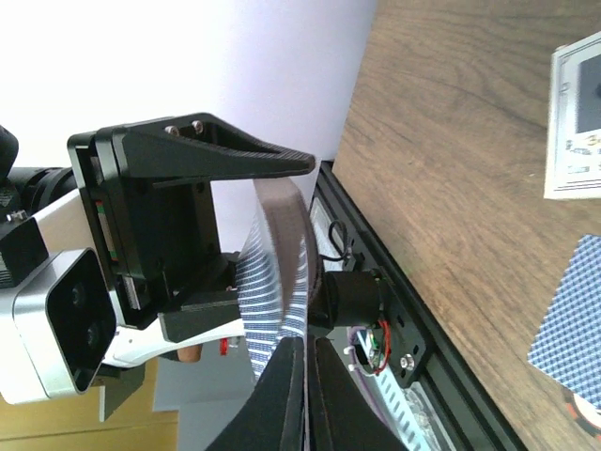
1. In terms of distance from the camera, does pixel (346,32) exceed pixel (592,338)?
yes
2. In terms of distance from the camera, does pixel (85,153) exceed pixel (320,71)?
no
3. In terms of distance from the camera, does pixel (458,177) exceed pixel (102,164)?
yes
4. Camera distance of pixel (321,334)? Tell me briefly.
About 38 cm.
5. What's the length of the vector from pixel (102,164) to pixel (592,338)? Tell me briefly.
About 26 cm apart.
